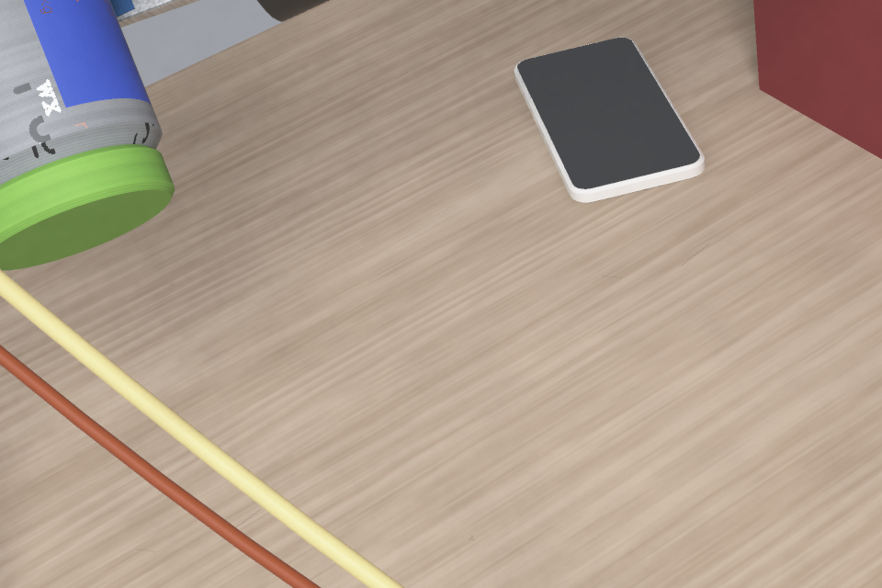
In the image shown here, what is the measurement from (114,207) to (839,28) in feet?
1.450

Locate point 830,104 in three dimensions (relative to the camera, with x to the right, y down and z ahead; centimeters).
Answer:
(19.2, -9.4, 90.4)

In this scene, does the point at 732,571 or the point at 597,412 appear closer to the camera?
the point at 732,571

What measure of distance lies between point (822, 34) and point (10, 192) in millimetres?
479

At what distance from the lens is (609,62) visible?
986 mm

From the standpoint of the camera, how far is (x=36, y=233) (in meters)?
0.543

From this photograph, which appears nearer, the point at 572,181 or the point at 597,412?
the point at 597,412

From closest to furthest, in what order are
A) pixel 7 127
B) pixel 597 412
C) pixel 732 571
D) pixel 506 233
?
1. pixel 7 127
2. pixel 732 571
3. pixel 597 412
4. pixel 506 233

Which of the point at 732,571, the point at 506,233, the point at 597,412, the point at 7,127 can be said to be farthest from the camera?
the point at 506,233

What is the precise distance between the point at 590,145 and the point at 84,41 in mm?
420

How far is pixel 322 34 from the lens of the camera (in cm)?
108.2

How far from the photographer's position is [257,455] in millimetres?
783

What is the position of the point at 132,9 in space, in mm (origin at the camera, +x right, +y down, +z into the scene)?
(-101, -93, 599)

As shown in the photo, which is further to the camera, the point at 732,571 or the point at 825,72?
the point at 825,72

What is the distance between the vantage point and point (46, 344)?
2.865 feet

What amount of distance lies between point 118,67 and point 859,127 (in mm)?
454

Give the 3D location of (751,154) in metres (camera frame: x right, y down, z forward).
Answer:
(0.153, -0.069, 0.907)

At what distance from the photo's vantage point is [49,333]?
40.2 centimetres

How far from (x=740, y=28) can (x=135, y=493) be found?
440mm

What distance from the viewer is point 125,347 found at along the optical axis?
861 mm

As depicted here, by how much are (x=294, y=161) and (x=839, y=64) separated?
28.7 cm

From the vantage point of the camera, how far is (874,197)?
0.861 metres

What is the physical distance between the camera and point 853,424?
0.738 meters
